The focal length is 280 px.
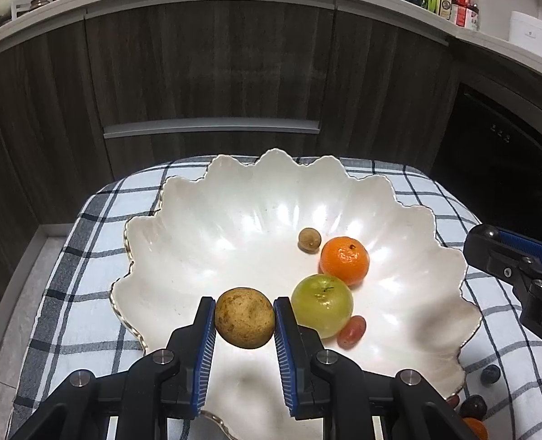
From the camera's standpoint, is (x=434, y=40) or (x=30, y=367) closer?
(x=30, y=367)

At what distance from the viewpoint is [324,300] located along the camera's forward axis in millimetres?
182

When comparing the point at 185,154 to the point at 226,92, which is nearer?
the point at 226,92

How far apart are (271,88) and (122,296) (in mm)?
610

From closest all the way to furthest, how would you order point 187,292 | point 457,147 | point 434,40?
point 187,292, point 434,40, point 457,147

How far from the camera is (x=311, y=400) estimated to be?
6.1 centimetres

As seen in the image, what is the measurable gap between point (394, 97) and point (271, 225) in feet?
2.012

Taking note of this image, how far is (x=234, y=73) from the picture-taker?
0.588 m

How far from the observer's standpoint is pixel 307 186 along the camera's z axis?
0.304 metres

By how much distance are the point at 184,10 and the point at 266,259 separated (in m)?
0.569

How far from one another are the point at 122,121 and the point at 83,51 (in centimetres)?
22.5

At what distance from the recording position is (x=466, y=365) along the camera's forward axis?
187 millimetres

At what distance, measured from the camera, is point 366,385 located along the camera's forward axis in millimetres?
67

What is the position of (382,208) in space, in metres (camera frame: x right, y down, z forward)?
(0.119, -0.013, 0.280)

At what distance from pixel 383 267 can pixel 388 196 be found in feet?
0.244

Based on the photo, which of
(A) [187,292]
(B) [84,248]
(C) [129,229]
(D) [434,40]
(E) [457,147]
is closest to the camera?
(C) [129,229]

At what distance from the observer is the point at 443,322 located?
18.4 centimetres

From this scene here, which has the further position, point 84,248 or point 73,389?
point 84,248

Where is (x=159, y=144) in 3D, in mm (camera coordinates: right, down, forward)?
(-291, -203, 676)

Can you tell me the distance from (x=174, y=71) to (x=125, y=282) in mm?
575

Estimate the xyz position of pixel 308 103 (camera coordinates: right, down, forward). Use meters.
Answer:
(0.100, -0.297, 0.662)

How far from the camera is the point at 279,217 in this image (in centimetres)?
29.8

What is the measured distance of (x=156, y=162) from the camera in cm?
71.1
